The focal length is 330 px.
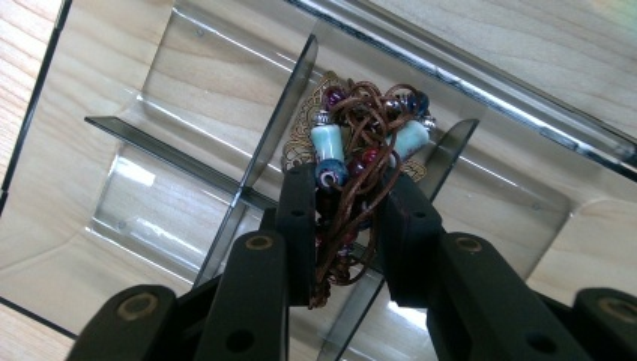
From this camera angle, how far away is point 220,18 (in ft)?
0.409

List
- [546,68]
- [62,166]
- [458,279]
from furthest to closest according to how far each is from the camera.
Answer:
[62,166]
[546,68]
[458,279]

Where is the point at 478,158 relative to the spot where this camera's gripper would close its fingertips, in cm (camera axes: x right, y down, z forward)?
(5.4, -1.7, 1.4)

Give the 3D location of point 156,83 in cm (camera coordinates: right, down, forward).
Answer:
(-6.5, -4.0, 13.1)

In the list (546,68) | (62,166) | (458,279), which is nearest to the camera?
(458,279)

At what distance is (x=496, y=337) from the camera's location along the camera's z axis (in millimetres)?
48

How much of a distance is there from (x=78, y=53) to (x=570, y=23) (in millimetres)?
190

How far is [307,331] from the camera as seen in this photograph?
14.6cm

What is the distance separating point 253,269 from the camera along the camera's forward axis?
0.209ft

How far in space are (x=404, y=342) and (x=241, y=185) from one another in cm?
9.9

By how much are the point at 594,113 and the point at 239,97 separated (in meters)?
0.136

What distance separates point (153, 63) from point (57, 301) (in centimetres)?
12.2

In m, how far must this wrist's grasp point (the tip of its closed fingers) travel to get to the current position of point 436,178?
0.034

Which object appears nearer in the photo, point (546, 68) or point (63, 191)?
point (546, 68)

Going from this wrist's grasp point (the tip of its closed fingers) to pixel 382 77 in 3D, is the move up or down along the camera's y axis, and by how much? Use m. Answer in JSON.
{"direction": "up", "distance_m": 0.046}

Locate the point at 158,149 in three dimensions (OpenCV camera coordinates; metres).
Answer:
(-0.066, -0.013, 0.135)

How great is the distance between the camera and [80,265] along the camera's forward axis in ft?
0.494

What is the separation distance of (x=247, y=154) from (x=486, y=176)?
0.314 ft

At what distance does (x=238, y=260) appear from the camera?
0.217ft

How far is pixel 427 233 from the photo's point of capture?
7.5 cm

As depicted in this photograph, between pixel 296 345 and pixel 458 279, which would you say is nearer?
pixel 458 279

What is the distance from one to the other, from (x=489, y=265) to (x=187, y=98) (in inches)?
4.74

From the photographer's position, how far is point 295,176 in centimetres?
9.8

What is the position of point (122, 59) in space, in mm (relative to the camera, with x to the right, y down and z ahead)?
(-79, -49, 131)

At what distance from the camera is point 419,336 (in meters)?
0.142

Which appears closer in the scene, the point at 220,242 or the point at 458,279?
the point at 458,279

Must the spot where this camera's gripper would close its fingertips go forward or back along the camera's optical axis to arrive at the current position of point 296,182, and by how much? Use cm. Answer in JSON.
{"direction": "back", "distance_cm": 1.9}
